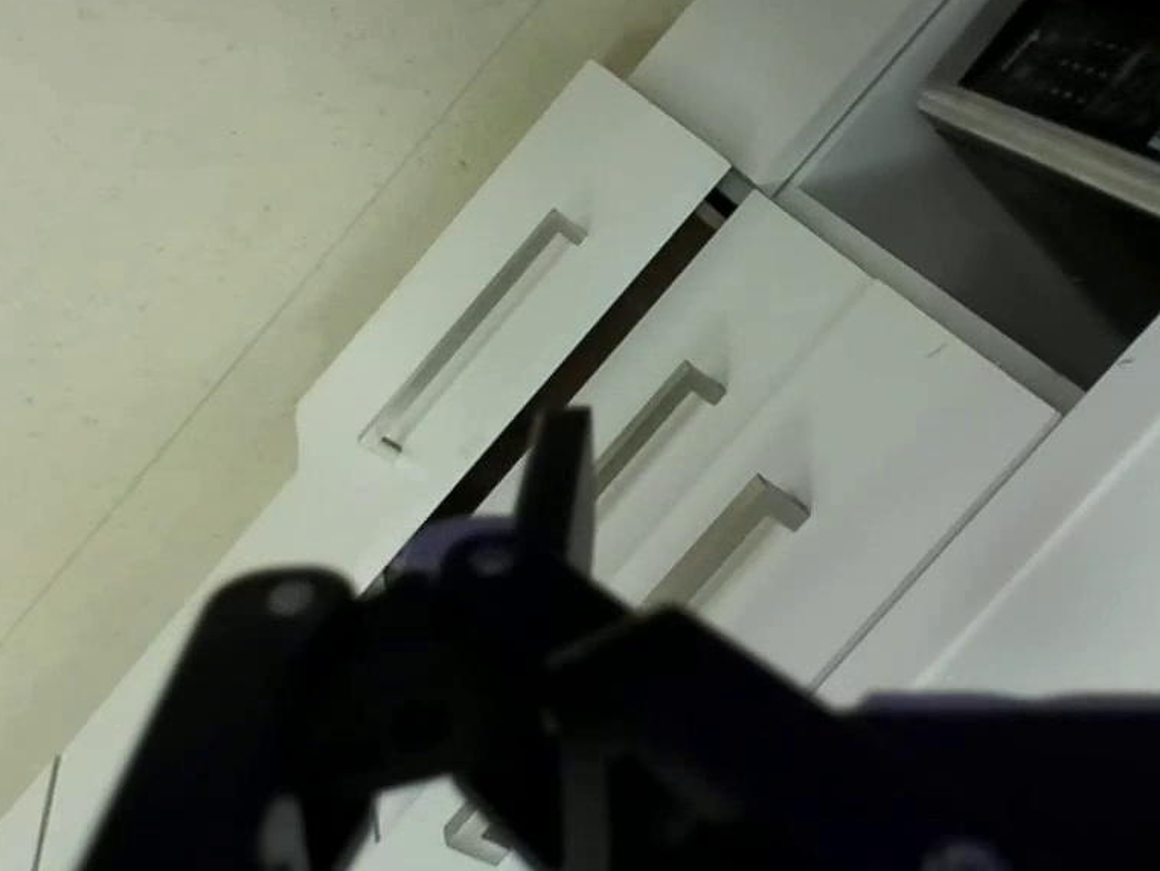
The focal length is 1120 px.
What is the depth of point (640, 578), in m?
0.607
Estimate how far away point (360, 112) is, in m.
1.252
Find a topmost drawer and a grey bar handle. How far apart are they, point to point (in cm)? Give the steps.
Topmost drawer: at (607, 174), depth ≈ 96.0 cm
Grey bar handle: at (410, 403), depth ≈ 95.6 cm
Offset in the image plane ≈ 25.8 cm
Depth offset = 96.0 - 95.6 = 0.4 cm
Total distance = √(offset in the image plane² + depth offset²) = √(25.8² + 0.4²) = 25.8 cm
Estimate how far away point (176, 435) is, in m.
1.327
